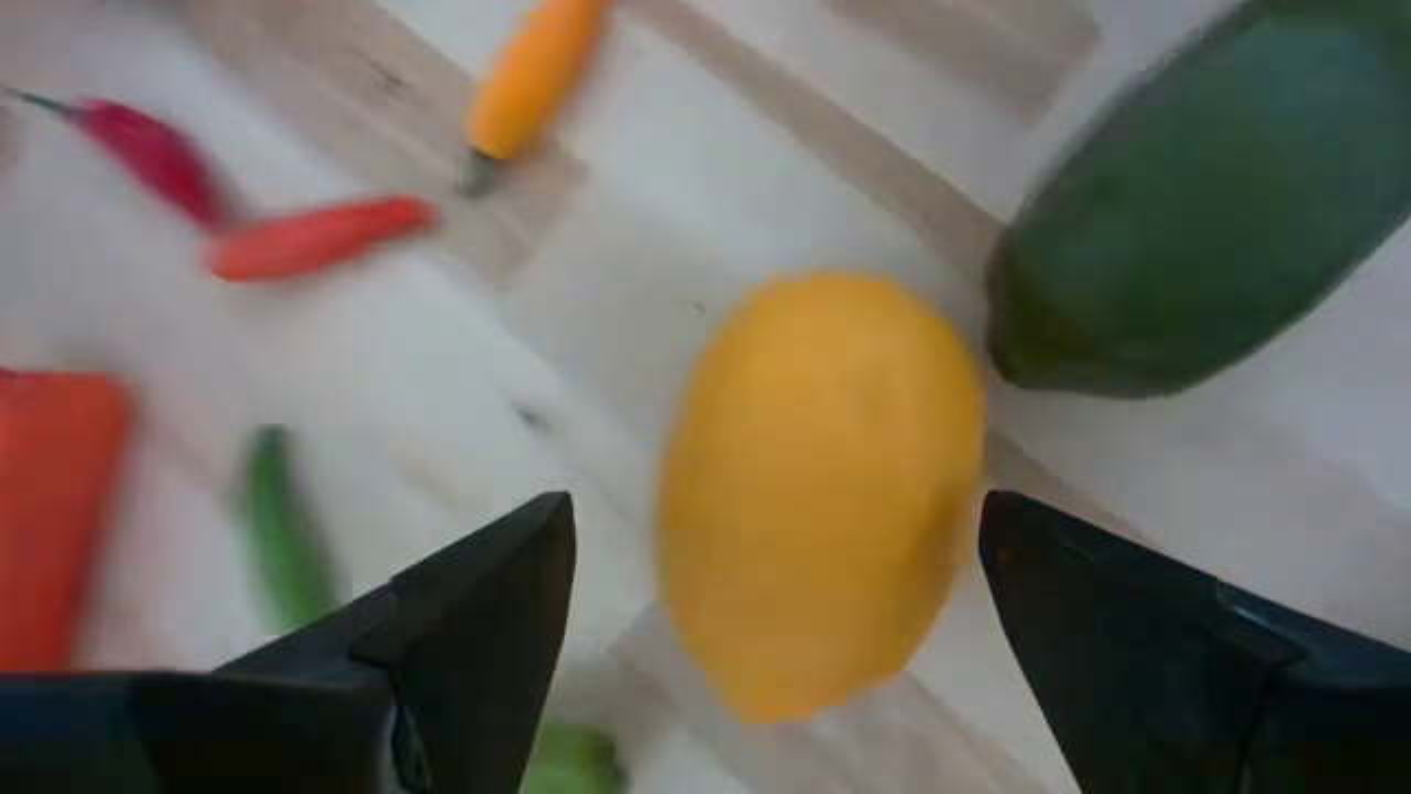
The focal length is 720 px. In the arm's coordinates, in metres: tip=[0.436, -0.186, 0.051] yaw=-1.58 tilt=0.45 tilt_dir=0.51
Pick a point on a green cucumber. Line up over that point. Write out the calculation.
Green cucumber: at (1213, 210)
Going straight down, the gripper lands at: (784, 522)
Offset right in the image ≈ 0.065 m
Offset up in the image ≈ 0.047 m
Image right, in the arm's axes = (cos(yaw), sin(yaw)) = (cos(-1.58), sin(-1.58)) = (-0.009, -1.000)
Image up, in the arm's axes = (-sin(yaw), cos(yaw)) = (1.000, -0.009)
Move = offset right · image right + offset up · image up = 0.065 · (-0.009, -1.000) + 0.047 · (1.000, -0.009) = (0.046, -0.065) m
New position = tip + move = (0.436, -0.186) + (0.046, -0.065) = (0.482, -0.251) m
Distance to move = √(0.046² + (-0.065)²) = 0.080 m
Already lined up (within 0.02 m)? 0.080 ≥ 0.02, so no
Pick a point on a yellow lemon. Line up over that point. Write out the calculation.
Yellow lemon: at (821, 490)
Going straight down, the gripper lands at: (784, 522)
Offset right in the image ≈ 0.006 m
Offset up in the image ≈ 0.005 m
Image right, in the arm's axes = (cos(yaw), sin(yaw)) = (cos(-1.58), sin(-1.58)) = (-0.009, -1.000)
Image up, in the arm's axes = (-sin(yaw), cos(yaw)) = (1.000, -0.009)
Move = offset right · image right + offset up · image up = 0.006 · (-0.009, -1.000) + 0.005 · (1.000, -0.009) = (0.005, -0.006) m
New position = tip + move = (0.436, -0.186) + (0.005, -0.006) = (0.441, -0.192) m
Distance to move = √(0.005² + (-0.006)²) = 0.008 m
Already lined up (within 0.02 m)? 0.008 < 0.02, so yes
